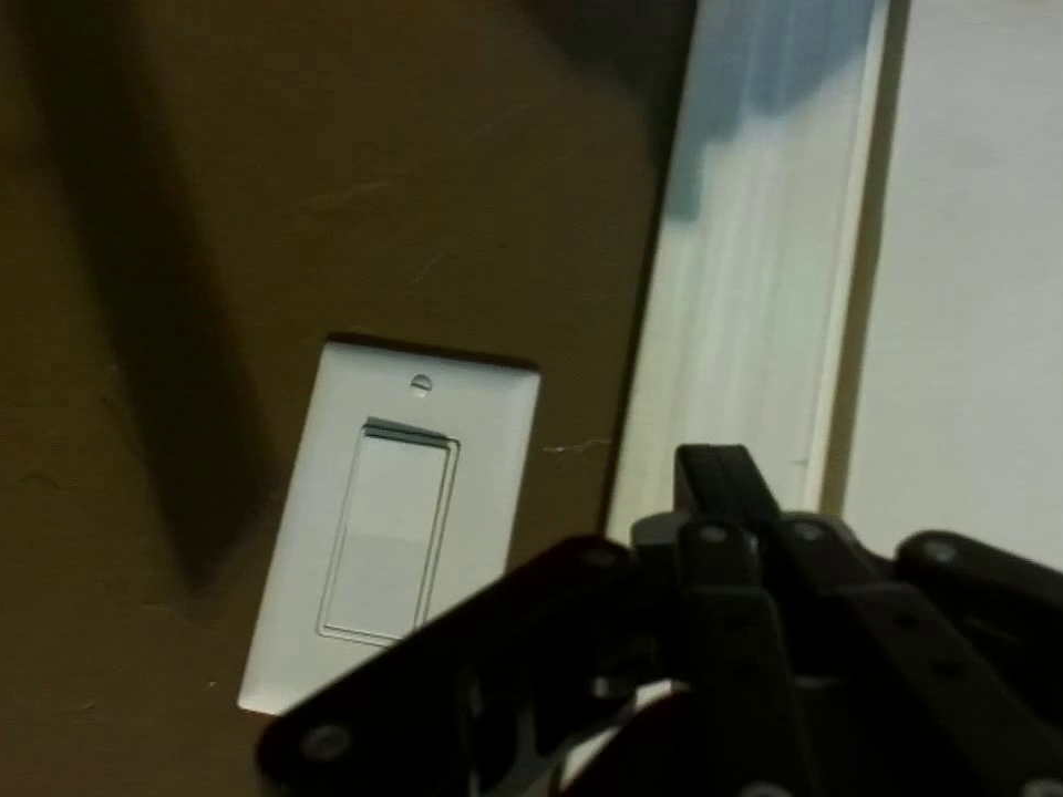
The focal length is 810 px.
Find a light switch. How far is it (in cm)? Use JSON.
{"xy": [400, 479], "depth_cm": 26.6}
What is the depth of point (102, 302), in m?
0.294
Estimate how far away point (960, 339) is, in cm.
25.5
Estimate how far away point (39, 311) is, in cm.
29.7
